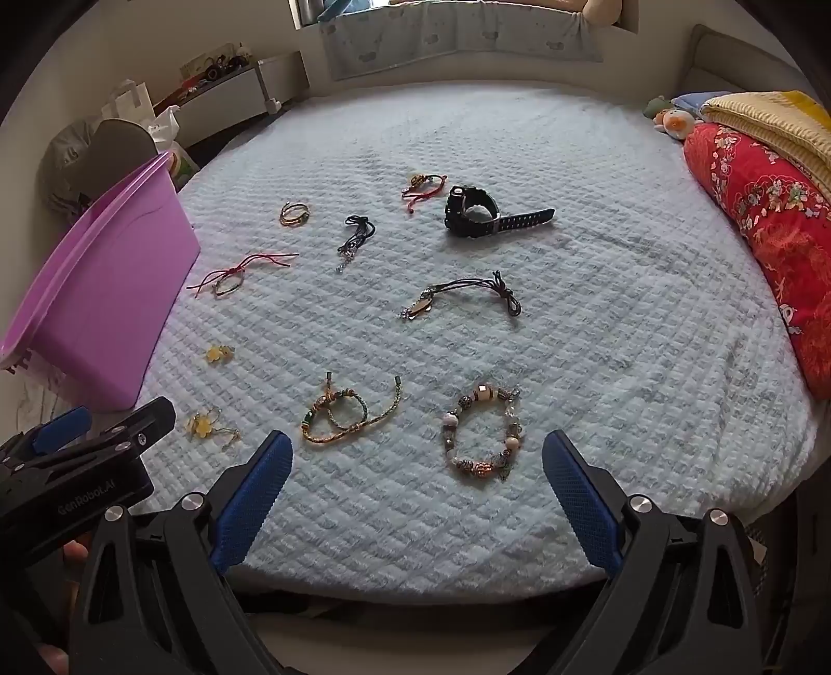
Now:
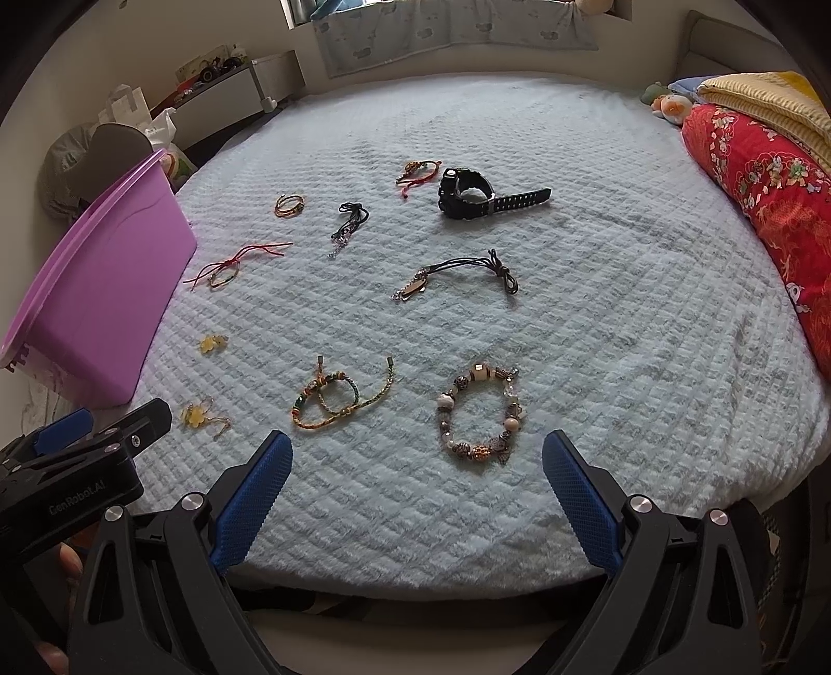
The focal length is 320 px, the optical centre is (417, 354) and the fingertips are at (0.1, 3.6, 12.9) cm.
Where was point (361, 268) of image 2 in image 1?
[368, 284]
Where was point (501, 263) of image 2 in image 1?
[505, 285]
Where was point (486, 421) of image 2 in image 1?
[488, 440]
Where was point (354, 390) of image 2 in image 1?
[362, 407]
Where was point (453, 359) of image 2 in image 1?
[457, 379]
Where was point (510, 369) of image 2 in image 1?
[511, 390]
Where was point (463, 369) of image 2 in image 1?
[467, 389]
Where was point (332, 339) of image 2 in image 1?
[340, 355]
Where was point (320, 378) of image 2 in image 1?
[329, 394]
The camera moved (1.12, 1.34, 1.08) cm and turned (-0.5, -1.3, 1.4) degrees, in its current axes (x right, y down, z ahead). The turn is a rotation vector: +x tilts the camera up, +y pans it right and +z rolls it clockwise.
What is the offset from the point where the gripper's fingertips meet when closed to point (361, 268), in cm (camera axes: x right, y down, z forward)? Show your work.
Match in image 1: (368, 284)
Lens distortion: too large to triangulate
Estimated depth ~ 31.0 cm
Right of the camera ~ -5.6 cm
Down from the camera ~ -8.6 cm
Offset = (right, down, depth) - fingertips = (-5.6, -8.6, 31.0) - (0.1, 3.6, 12.9) = (-5.7, -12.2, 18.1) cm
Between the fingers? no
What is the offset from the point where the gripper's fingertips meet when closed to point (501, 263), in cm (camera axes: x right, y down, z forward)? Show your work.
Match in image 1: (505, 285)
Lens distortion: too large to triangulate
Estimated depth ~ 29.0 cm
Right of the camera ~ 8.1 cm
Down from the camera ~ -8.7 cm
Offset = (right, down, depth) - fingertips = (8.1, -8.7, 29.0) - (0.1, 3.6, 12.9) = (8.0, -12.3, 16.1) cm
Between the fingers? no
